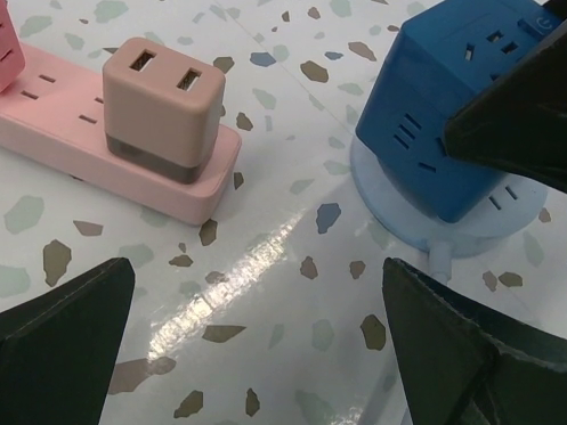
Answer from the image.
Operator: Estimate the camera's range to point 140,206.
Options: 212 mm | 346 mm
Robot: 212 mm
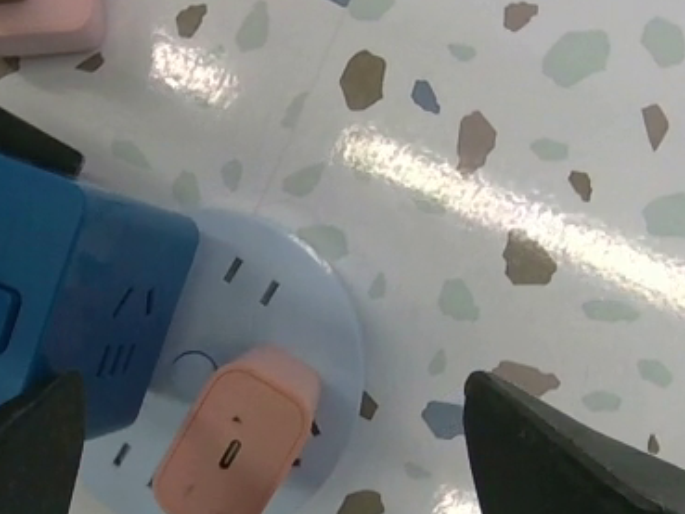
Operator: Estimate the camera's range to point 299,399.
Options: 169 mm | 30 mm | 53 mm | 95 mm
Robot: 169 mm
